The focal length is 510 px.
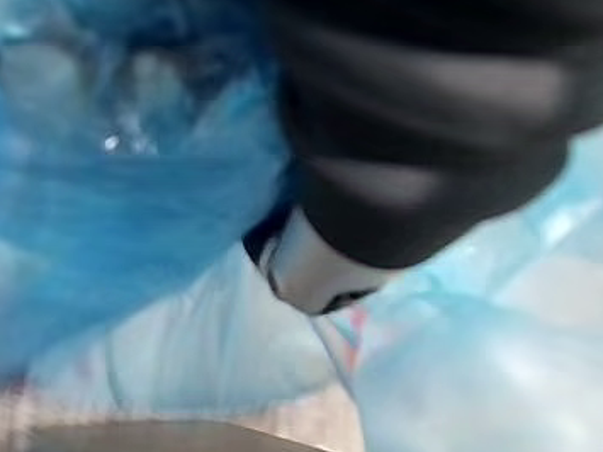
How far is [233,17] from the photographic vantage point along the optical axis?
0.08m

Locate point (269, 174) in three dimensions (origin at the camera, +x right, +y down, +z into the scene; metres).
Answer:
(-0.007, -0.010, 0.103)

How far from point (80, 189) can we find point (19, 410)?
1.567 ft

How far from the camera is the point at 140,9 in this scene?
0.08 metres

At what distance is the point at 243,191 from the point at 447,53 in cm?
5.7

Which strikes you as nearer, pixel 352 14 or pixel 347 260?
pixel 352 14

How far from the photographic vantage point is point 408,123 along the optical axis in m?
0.06

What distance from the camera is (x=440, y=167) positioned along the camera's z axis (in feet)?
0.22

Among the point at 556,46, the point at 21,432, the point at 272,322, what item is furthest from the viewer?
the point at 21,432

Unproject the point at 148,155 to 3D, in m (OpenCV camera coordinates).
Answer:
(-0.030, -0.014, 0.099)

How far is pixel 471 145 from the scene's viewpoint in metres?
0.06

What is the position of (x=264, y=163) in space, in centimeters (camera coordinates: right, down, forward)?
(-0.8, -1.2, 10.1)

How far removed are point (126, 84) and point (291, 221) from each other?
0.129 ft

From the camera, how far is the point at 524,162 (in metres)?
0.07

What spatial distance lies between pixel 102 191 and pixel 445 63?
0.07m

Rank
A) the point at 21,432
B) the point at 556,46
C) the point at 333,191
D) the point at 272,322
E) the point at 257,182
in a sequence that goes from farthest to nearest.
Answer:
the point at 21,432, the point at 272,322, the point at 257,182, the point at 333,191, the point at 556,46

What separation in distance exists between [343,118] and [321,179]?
0.038ft

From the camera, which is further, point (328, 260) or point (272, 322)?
point (272, 322)

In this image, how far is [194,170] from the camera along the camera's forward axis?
0.335 ft

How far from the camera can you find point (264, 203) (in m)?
0.11

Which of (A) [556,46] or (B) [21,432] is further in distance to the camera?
(B) [21,432]

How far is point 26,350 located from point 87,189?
0.05m

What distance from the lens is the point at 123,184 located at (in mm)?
103
